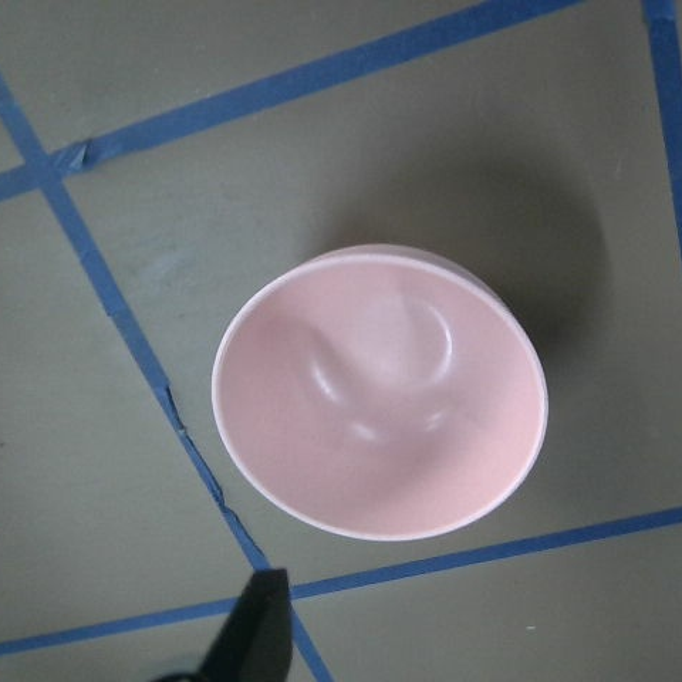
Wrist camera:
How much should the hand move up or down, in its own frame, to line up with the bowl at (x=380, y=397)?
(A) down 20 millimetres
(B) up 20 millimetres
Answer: B
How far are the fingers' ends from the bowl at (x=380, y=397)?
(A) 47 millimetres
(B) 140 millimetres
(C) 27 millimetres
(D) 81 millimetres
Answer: B
